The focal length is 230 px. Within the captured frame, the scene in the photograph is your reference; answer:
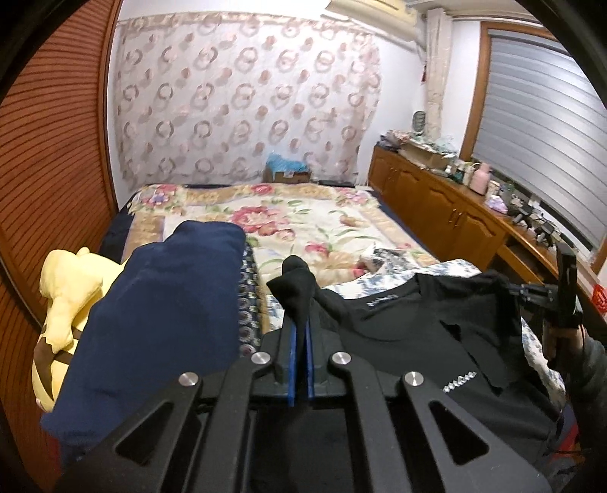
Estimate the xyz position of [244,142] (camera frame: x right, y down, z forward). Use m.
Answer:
(-0.462, -0.903, 1.727)

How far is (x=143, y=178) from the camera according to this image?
62.53 inches

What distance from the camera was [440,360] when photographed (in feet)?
0.851

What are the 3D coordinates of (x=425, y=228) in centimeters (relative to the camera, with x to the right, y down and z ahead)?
(95.0, -17.9, 161.1)

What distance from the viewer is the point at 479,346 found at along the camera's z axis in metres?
0.275

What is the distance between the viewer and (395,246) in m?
1.014

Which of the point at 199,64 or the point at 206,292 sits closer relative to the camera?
the point at 206,292

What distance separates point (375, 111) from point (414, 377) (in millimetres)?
2303

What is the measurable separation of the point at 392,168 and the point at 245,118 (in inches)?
52.37

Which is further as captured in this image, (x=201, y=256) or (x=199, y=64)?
(x=199, y=64)

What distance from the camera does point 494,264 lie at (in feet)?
3.571

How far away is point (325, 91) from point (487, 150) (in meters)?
1.447

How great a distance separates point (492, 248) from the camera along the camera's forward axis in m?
1.046

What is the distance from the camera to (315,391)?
0.062 meters

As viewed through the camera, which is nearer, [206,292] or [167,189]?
[206,292]

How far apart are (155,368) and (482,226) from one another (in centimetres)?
158.3

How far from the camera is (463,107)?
4.457 feet

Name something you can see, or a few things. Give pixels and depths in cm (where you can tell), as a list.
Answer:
- black T-shirt (436, 341): 28.6 cm
- wooden slatted door (49, 171)
- rolled navy garment (159, 311): 16.6 cm
- wooden cabinet (436, 197): 145.4 cm
- bed (304, 220): 109.0 cm
- yellow plush toy (72, 303)
